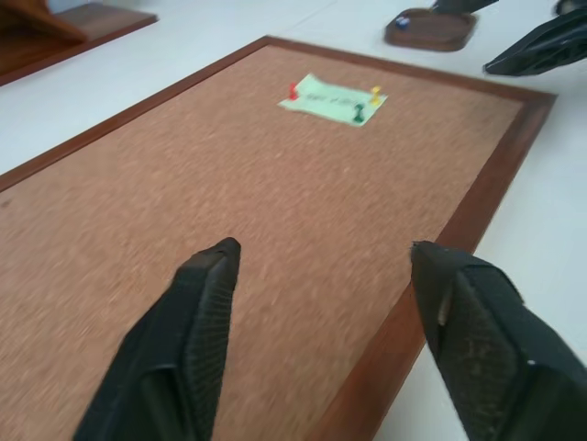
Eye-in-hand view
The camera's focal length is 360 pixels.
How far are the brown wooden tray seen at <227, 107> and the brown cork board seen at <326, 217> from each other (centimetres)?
15 centimetres
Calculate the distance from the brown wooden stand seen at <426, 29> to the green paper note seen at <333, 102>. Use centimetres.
17 centimetres
